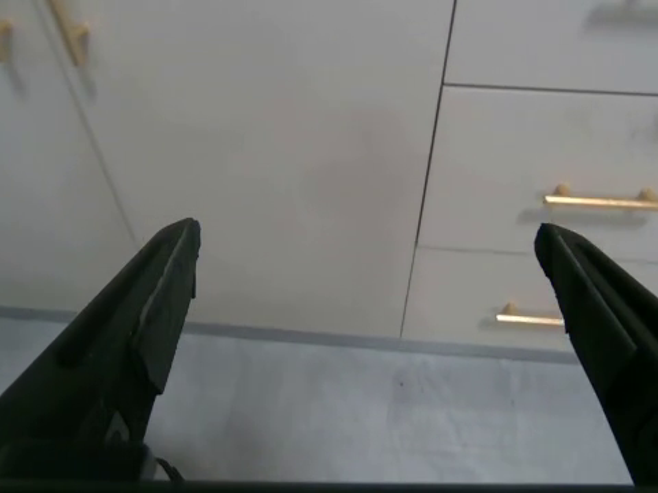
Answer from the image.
The estimated depth of the point at (300,385) from the camera is 79.3 cm.
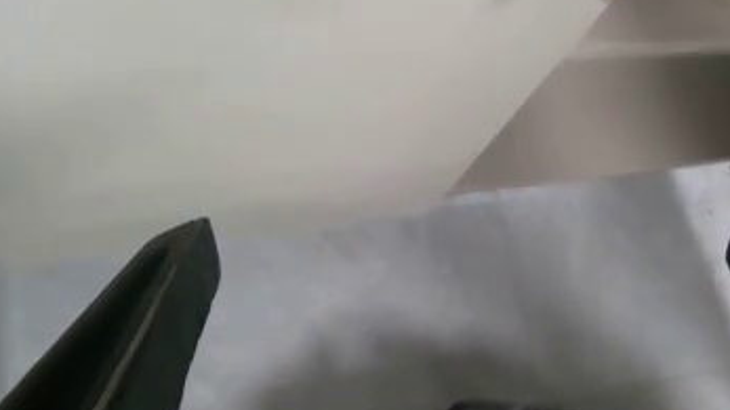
The estimated depth of the point at (520,366) from the camera is 79.6 cm.
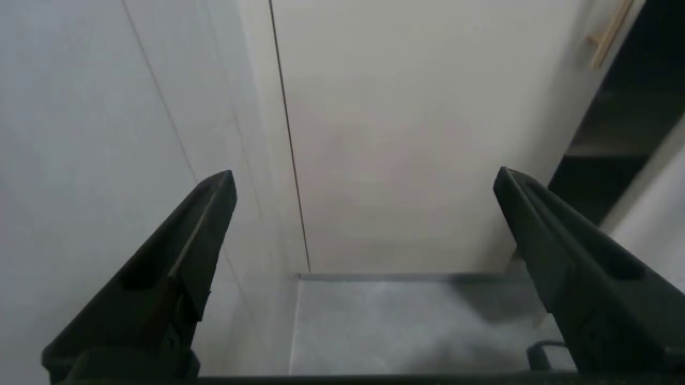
The estimated depth of the point at (63,275) from the camera is 13.7 cm.
